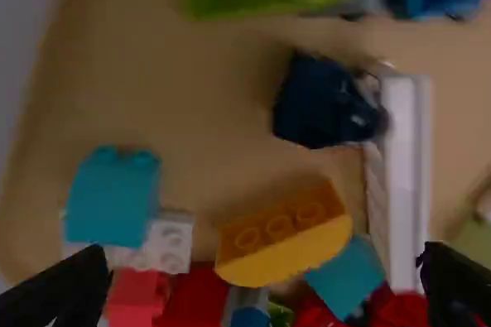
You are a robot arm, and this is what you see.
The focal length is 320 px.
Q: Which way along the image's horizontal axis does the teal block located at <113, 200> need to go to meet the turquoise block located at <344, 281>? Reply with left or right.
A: Right.
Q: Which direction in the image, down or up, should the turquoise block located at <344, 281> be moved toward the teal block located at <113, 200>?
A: Up.
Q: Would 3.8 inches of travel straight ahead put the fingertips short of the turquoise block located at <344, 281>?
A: Nope.
